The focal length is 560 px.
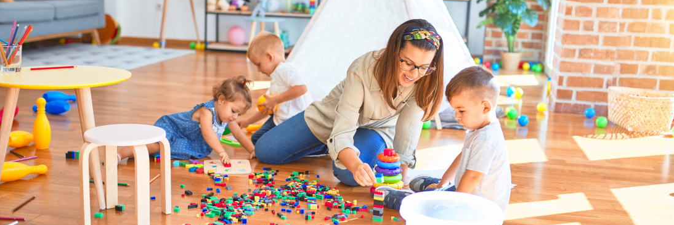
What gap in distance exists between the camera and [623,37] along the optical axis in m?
3.44

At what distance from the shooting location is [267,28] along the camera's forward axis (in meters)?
6.40

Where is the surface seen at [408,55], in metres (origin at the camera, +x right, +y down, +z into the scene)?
(0.22, -0.18, 1.73)

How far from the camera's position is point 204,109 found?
2.42 meters

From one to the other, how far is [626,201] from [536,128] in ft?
3.75

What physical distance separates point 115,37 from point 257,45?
13.8 ft

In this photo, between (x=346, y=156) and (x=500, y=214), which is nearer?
(x=500, y=214)

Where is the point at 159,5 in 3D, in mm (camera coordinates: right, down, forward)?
(-2038, -1229, 6391)

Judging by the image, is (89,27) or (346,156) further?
(89,27)

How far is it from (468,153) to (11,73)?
5.02 feet

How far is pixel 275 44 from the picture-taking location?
270 cm

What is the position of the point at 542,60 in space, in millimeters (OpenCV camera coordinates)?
(2071, -522, 5672)

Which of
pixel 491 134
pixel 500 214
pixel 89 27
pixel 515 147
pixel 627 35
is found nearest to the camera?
pixel 500 214

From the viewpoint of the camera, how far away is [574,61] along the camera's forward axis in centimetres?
353

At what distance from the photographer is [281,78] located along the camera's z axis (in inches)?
106

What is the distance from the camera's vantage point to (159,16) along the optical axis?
647 cm

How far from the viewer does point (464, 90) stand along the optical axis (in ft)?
5.47

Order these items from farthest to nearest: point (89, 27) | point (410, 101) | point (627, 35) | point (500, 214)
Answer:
point (89, 27) → point (627, 35) → point (410, 101) → point (500, 214)

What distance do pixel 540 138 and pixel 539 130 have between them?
0.19m

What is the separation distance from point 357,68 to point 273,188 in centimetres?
54

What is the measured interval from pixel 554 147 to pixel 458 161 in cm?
112

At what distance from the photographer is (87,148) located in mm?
1549

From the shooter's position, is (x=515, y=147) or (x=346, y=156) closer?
(x=346, y=156)
